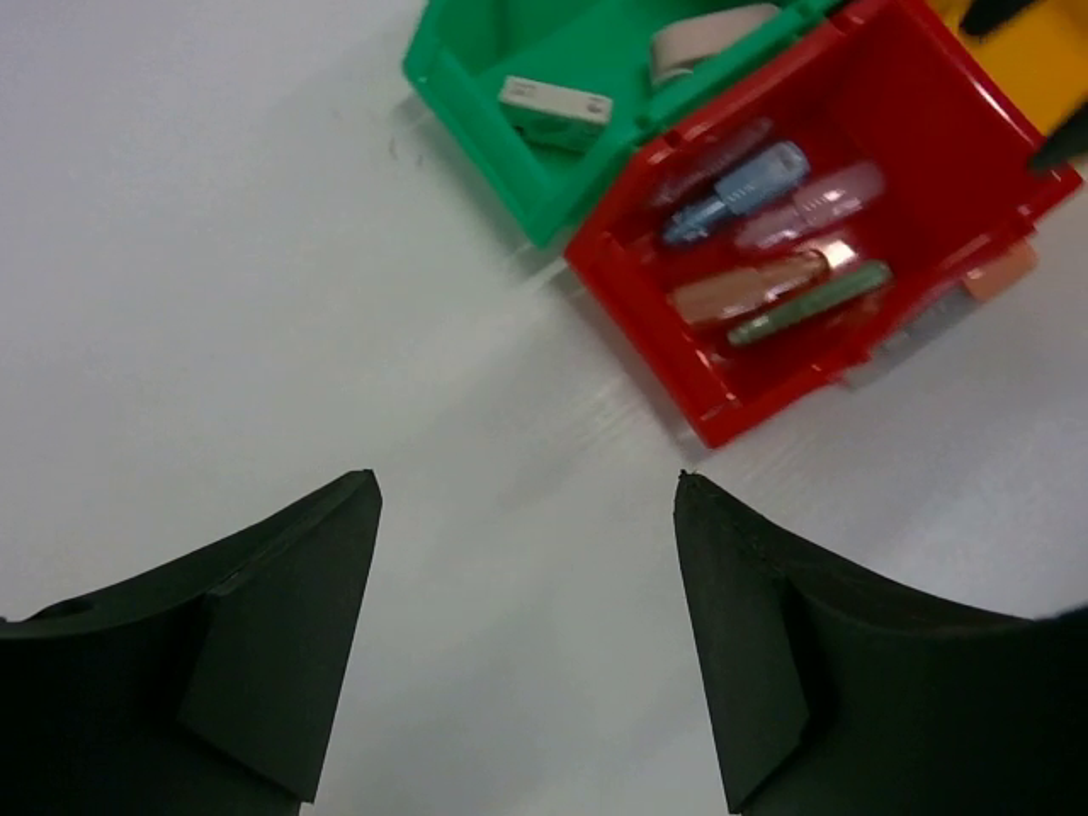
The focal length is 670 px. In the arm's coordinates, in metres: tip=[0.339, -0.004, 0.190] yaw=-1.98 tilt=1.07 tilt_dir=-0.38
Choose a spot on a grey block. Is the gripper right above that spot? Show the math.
Grey block: at (553, 106)
Where the gripper would land: (555, 519)
Error right in the image: about 0.003 m
Error up in the image: about 0.199 m
Image right, in the arm's axes = (cos(yaw), sin(yaw)) = (cos(-1.98), sin(-1.98)) = (-0.398, -0.917)
Image up, in the arm's axes = (-sin(yaw), cos(yaw)) = (0.917, -0.398)
Move = error right * image right + error up * image up = 0.003 * (-0.398, -0.917) + 0.199 * (0.917, -0.398) = (0.181, -0.082) m
New position = tip + move = (0.339, -0.004) + (0.181, -0.082) = (0.520, -0.086) m
Length of the move = sqrt(0.181^2 + (-0.082)^2) = 0.199 m
Lined up (within 0.02 m)? 0.199 >= 0.02, so no
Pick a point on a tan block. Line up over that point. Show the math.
Tan block: at (706, 34)
Where the gripper would land: (555, 519)
Error right in the image: about 0.080 m
Error up in the image: about 0.233 m
Image right, in the arm's axes = (cos(yaw), sin(yaw)) = (cos(-1.98), sin(-1.98)) = (-0.398, -0.917)
Image up, in the arm's axes = (-sin(yaw), cos(yaw)) = (0.917, -0.398)
Move = error right * image right + error up * image up = 0.080 * (-0.398, -0.917) + 0.233 * (0.917, -0.398) = (0.182, -0.166) m
New position = tip + move = (0.339, -0.004) + (0.182, -0.166) = (0.521, -0.170) m
Length of the move = sqrt(0.182^2 + (-0.166)^2) = 0.246 m
Lined up before the move (within 0.02 m)? 0.246 >= 0.02, so no
